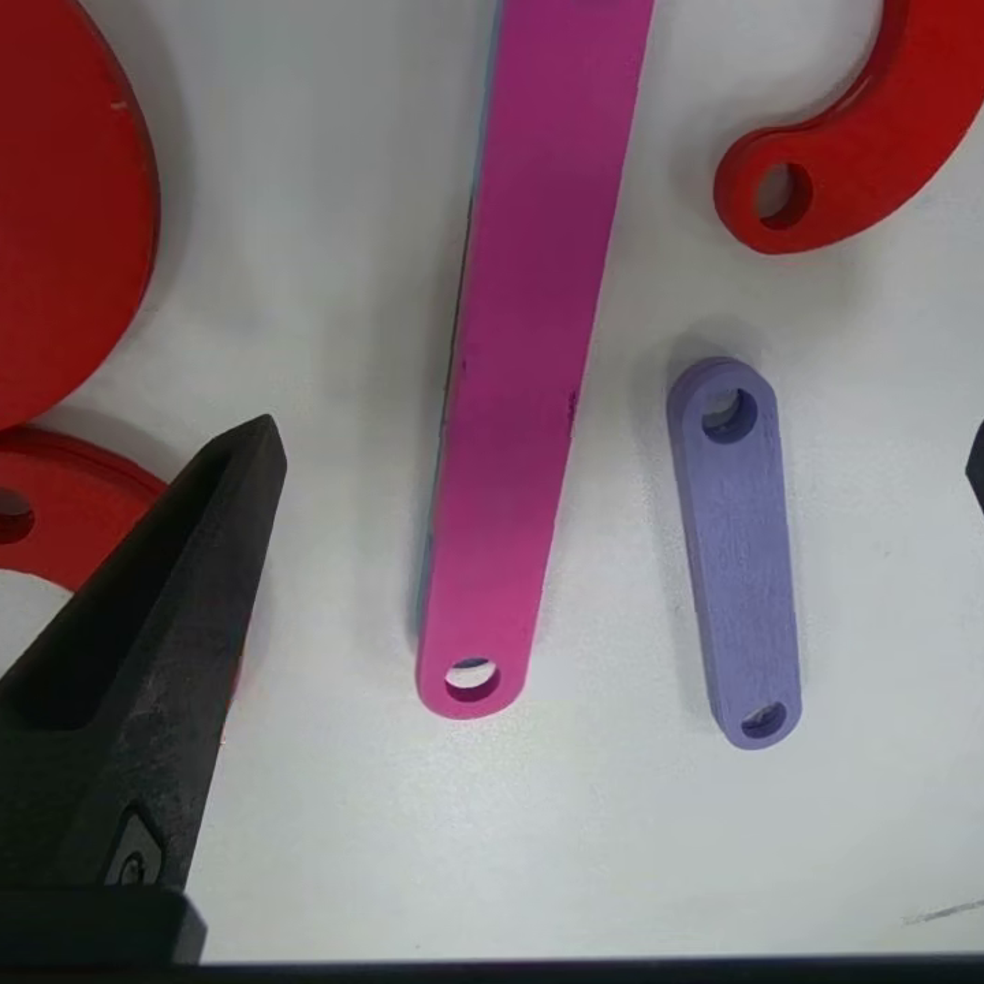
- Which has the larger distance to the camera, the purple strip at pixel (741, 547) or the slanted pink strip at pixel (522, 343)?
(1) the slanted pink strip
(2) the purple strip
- 2
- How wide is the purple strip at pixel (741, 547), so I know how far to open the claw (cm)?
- 2.0 cm
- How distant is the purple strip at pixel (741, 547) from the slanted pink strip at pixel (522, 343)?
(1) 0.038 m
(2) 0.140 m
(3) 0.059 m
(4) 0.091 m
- 3
